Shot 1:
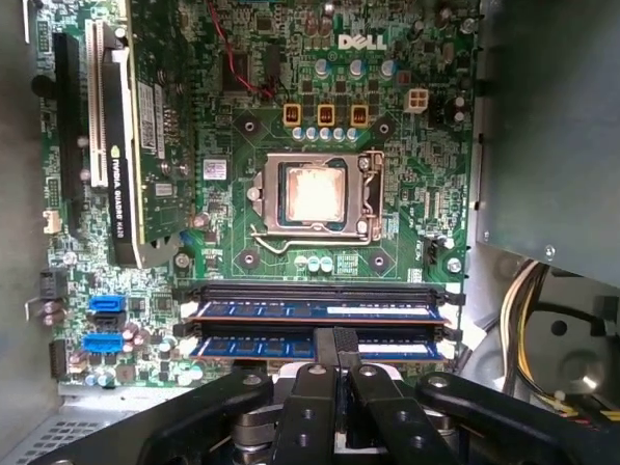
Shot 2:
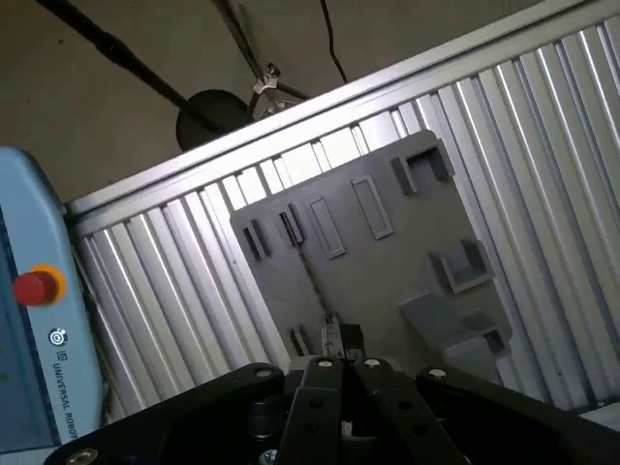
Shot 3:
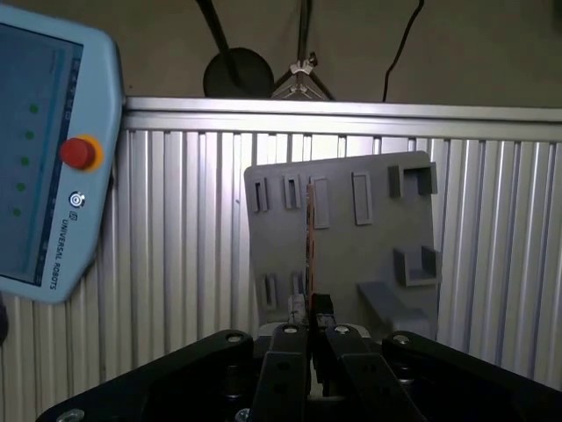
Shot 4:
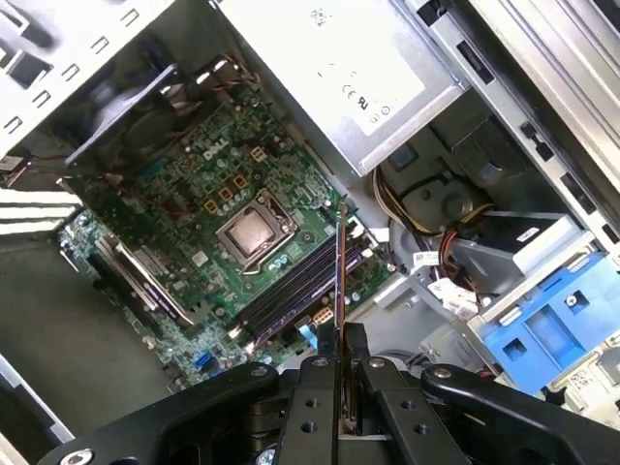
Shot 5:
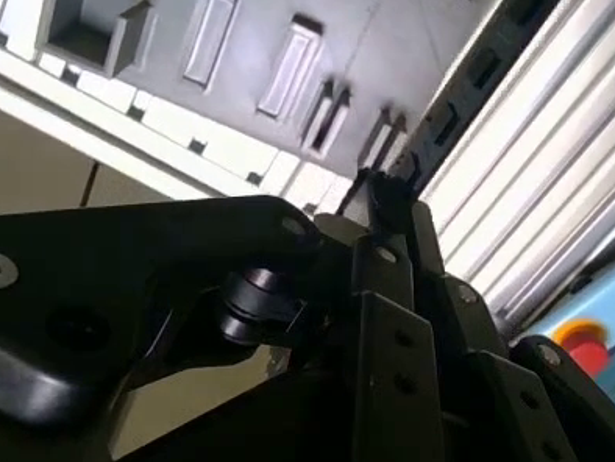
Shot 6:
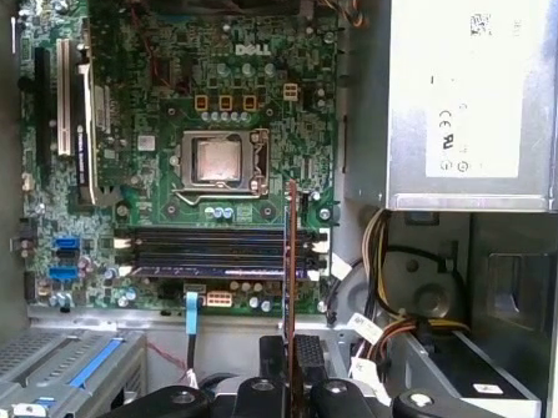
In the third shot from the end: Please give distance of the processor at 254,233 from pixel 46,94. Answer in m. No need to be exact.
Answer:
0.20m
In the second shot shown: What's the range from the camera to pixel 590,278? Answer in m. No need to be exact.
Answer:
0.36m
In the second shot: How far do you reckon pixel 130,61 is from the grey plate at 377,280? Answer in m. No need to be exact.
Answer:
0.56m
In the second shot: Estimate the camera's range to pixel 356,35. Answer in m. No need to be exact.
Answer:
1.08m
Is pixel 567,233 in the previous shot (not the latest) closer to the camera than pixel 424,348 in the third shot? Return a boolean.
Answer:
false
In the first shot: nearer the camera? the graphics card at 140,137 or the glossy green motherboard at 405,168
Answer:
the graphics card
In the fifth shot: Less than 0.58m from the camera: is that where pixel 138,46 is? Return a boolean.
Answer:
true
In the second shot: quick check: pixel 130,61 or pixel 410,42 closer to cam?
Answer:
pixel 130,61
